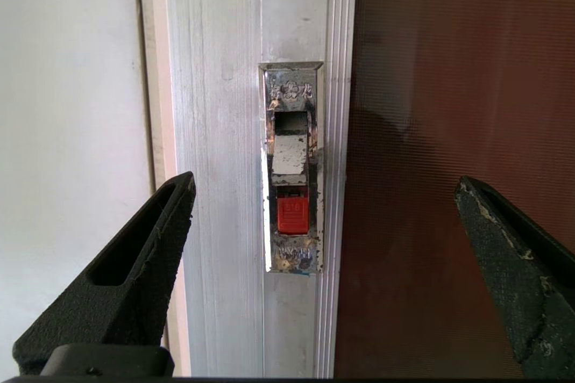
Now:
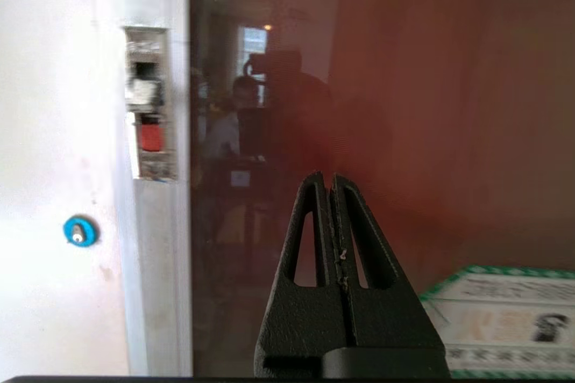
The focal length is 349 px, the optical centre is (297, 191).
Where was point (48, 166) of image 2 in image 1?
[77, 238]
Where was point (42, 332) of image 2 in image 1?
out of view
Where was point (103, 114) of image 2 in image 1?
[142, 172]
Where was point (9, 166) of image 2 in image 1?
[32, 240]
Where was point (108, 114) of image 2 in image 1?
[148, 172]
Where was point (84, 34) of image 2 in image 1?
[120, 80]
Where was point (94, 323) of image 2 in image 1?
out of view
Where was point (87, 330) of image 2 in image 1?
out of view
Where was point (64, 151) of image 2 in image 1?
[96, 219]
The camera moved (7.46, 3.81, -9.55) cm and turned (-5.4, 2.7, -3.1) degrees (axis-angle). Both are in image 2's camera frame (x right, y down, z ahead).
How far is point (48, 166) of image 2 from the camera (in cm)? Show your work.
In image 1: (77, 238)
Lens distortion: small
With the camera's turn undone = (77, 238) rotated by (5.4, -2.7, 3.1) degrees = (53, 193)
Parallax in y = 193 - 166 = 27 px
Pixels from centre = 193 - 191 = 2 px
Depth = (focal length * move down - pixels from centre * move ahead) / parallax = (349 * 3.81 - 2 * (-9.55)) / 27 = (1329.69 - (-19.1)) / 27 = 1348.79 / 27 = 50.0 cm
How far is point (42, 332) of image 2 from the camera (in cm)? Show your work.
In image 1: out of view, so can't triangulate
Depth: about 58.8 cm
